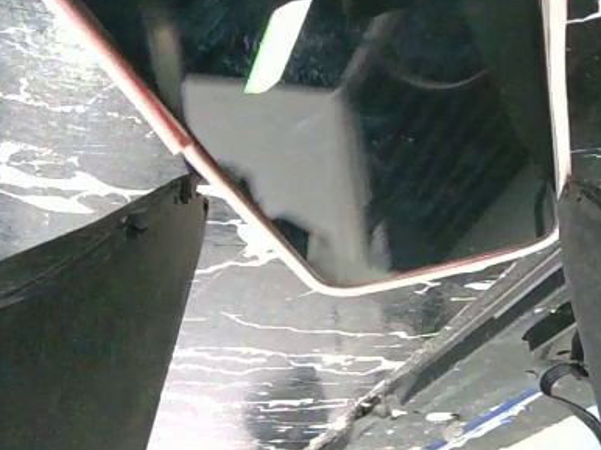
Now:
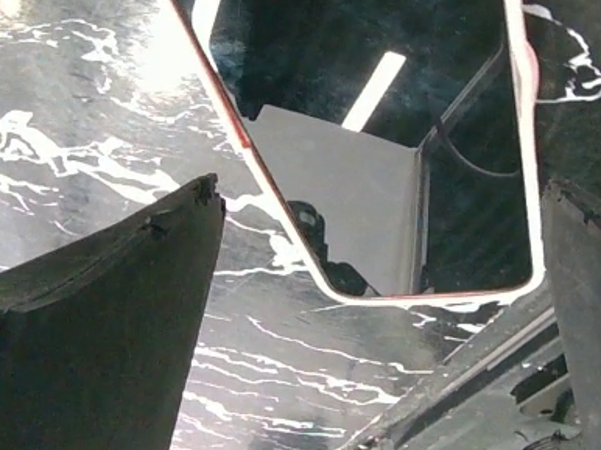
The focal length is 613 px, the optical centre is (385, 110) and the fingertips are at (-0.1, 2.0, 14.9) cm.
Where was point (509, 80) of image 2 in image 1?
out of view
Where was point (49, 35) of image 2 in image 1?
out of view
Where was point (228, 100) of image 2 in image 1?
[147, 78]
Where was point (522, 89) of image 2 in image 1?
[551, 7]
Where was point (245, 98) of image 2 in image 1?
[168, 76]
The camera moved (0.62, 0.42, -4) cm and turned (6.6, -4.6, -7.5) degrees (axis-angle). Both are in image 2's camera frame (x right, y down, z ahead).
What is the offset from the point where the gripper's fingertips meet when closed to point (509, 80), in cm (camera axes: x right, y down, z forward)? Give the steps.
Same point in image 1: out of view, so can't triangulate
Depth by eye: about 14.2 cm
Right of the camera = (x - centre x) * depth / focal length = (509 - 385) * 14.2 / 613 = 2.9 cm
Down from the camera = (y - centre y) * depth / focal length = (80 - 110) * 14.2 / 613 = -0.7 cm
Offset = (right, down, depth) - fingertips = (2.9, -0.7, 14.2) - (-0.1, 2.0, 14.9) = (3.0, -2.7, -0.7) cm
Between the fingers? no
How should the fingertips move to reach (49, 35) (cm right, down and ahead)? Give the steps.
Same point in image 1: out of view, so can't triangulate
Depth by eye: about 15.4 cm
Right of the camera = (x - centre x) * depth / focal length = (49 - 385) * 15.4 / 613 = -8.4 cm
Down from the camera = (y - centre y) * depth / focal length = (35 - 110) * 15.4 / 613 = -1.9 cm
Offset = (right, down, depth) - fingertips = (-8.4, -1.9, 15.4) - (-0.1, 2.0, 14.9) = (-8.3, -3.9, 0.5) cm
Between the fingers? no
